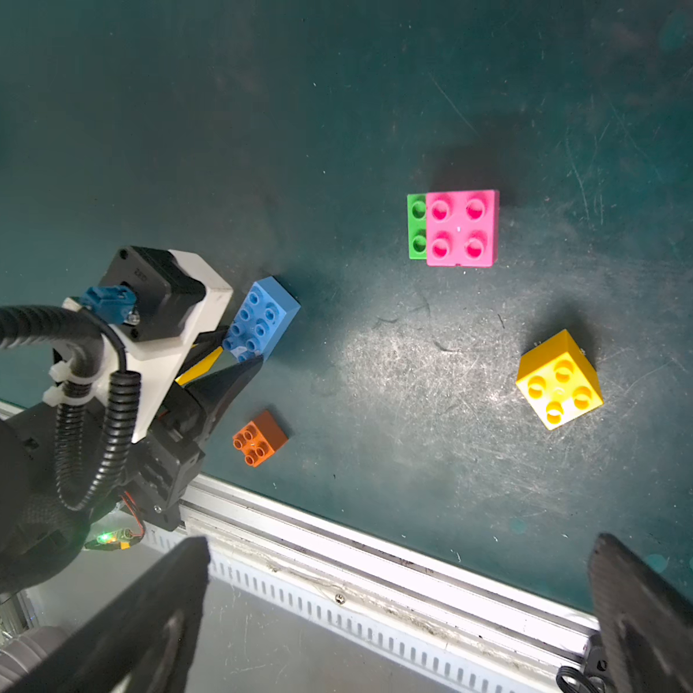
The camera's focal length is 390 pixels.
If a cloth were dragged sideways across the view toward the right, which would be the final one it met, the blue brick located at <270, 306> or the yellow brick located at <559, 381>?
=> the yellow brick
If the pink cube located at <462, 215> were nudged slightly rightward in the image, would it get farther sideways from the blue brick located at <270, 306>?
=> yes
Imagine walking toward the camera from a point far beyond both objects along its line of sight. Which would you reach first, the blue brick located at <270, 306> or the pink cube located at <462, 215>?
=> the blue brick
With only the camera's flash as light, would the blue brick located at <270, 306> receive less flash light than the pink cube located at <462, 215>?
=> yes
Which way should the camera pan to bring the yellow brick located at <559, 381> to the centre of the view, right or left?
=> right
